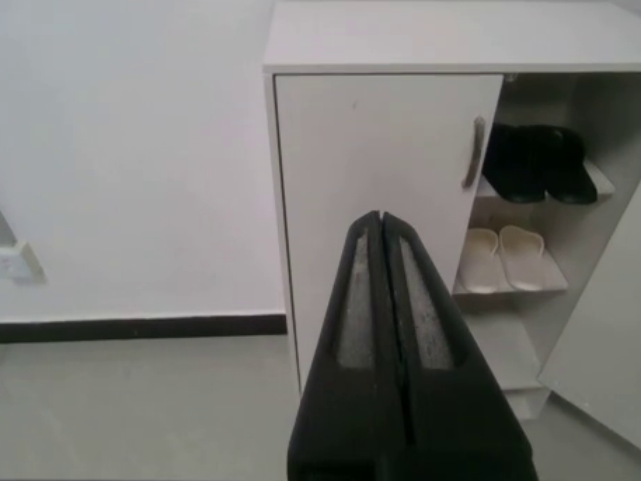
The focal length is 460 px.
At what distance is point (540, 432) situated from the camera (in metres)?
0.905

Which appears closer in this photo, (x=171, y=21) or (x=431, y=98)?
(x=431, y=98)

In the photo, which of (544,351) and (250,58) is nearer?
(250,58)

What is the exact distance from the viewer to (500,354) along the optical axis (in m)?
0.888

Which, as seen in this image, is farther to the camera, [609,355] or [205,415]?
[205,415]

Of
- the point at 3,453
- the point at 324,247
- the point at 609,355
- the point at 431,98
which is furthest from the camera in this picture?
the point at 3,453

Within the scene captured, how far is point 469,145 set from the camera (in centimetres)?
49.8

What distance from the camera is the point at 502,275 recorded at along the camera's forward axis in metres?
0.763

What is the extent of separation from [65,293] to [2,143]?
349mm

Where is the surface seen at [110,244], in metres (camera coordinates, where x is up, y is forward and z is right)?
(-0.009, 0.912, -0.408)

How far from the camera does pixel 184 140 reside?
775mm

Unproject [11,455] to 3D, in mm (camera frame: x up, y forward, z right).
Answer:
(-416, 906, -596)

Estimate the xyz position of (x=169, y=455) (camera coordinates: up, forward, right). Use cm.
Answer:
(-41.6, 89.5, -29.3)

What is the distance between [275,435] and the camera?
0.915 meters

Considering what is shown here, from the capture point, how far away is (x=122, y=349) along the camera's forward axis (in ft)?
3.491

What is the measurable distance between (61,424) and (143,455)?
0.643 feet

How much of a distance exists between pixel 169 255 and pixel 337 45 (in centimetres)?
60.7

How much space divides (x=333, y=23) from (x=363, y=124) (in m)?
0.151

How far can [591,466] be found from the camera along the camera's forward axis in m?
0.862

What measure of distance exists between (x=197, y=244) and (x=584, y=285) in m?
0.694

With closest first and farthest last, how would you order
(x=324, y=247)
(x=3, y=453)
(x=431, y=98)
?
(x=431, y=98)
(x=324, y=247)
(x=3, y=453)

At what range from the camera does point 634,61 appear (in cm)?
44.2

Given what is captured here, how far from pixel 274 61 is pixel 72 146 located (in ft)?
1.661
